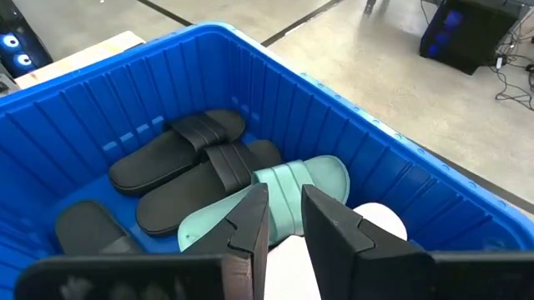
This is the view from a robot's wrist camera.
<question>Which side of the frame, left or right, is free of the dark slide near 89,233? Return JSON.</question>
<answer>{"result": "right"}</answer>
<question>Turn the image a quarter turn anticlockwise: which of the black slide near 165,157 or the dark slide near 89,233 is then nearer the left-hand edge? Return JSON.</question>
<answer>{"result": "the black slide"}</answer>
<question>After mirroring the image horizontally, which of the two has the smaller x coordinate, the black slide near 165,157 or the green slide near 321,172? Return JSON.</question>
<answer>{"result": "the green slide"}</answer>
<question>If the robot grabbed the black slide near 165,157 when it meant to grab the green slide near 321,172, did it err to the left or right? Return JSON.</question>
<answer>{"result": "left"}</answer>
